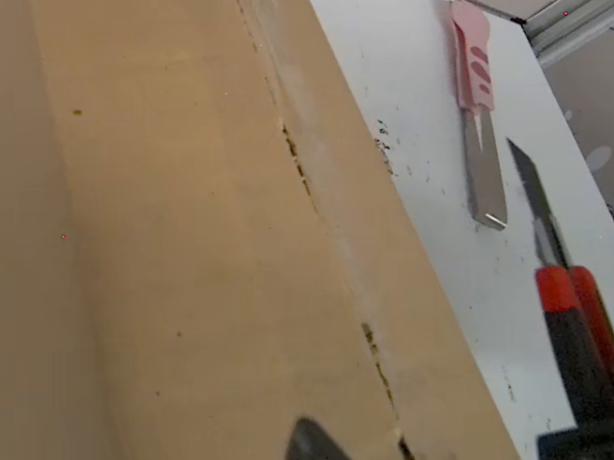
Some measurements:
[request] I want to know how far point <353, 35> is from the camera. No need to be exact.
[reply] I'd say 60 cm.
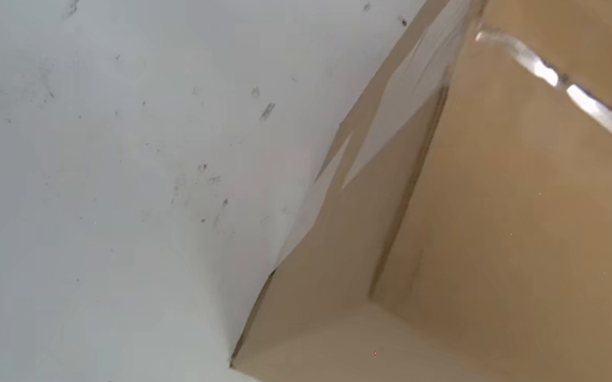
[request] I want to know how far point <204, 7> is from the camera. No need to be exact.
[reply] I'd say 29 cm.
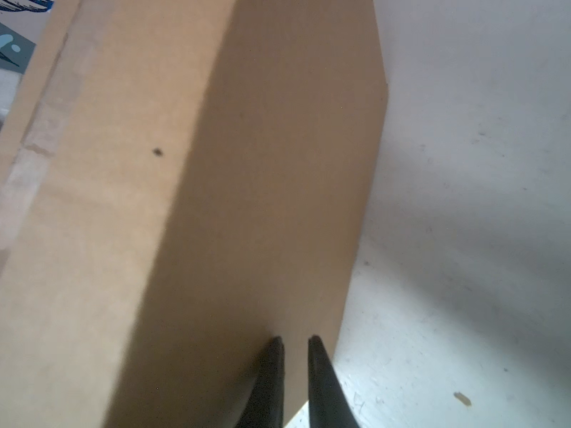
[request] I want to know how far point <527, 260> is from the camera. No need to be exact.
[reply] I'd say 14 cm.
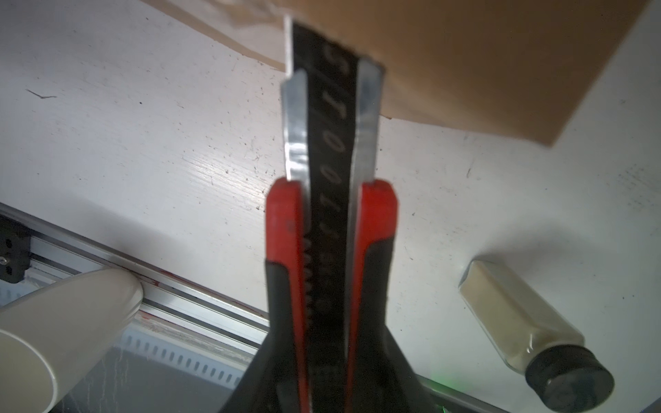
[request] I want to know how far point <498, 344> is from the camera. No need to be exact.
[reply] I'd say 18 cm.
